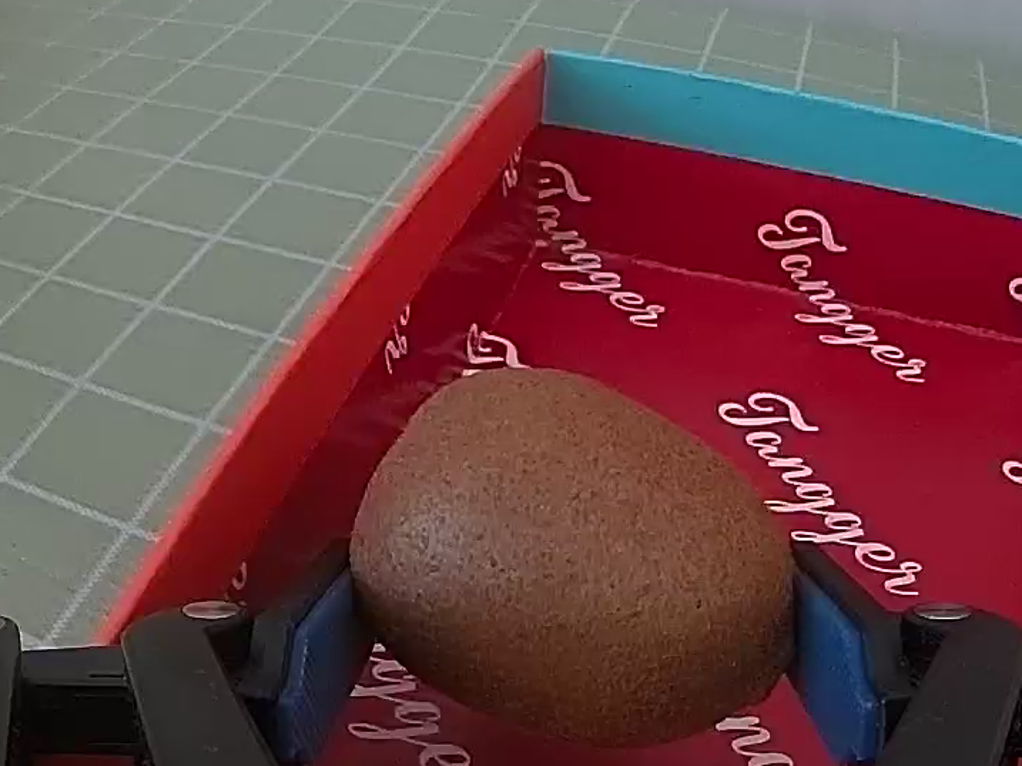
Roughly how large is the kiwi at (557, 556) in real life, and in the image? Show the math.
True size ≈ 5.5 cm
Edges: (382, 459), (775, 678)
Apparent size = √((775 − 382)² + (678 − 459)²) = 450 px
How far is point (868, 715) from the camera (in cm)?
9.8
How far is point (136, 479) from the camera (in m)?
0.218
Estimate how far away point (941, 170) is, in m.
0.258
